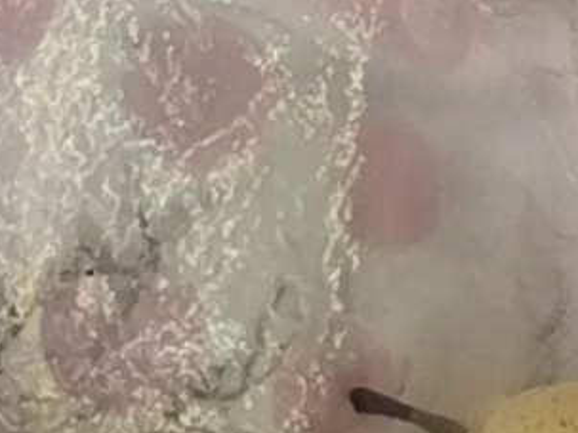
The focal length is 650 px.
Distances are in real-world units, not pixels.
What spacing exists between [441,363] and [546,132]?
0.064m

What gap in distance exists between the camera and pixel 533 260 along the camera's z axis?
142 millimetres

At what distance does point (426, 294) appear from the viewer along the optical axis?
4.93 inches

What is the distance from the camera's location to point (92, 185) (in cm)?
9.5

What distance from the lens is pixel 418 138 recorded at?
0.419 feet

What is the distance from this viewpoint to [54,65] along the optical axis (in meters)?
0.093

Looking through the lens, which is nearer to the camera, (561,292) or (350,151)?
(350,151)

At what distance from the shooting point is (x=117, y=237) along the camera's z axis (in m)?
0.096

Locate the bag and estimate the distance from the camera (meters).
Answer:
[475,193], 0.135 meters

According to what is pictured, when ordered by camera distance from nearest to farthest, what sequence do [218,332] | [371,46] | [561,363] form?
1. [218,332]
2. [371,46]
3. [561,363]

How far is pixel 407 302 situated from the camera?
0.123m

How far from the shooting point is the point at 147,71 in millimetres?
101

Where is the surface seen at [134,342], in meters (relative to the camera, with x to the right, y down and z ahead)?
(-0.024, 0.019, 0.096)

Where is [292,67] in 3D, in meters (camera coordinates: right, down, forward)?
(0.001, -0.027, 0.114)

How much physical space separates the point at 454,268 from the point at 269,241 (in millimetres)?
43

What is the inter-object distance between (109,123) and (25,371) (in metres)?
0.039

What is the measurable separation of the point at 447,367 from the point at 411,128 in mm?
49

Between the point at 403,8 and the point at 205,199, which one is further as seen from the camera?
the point at 403,8
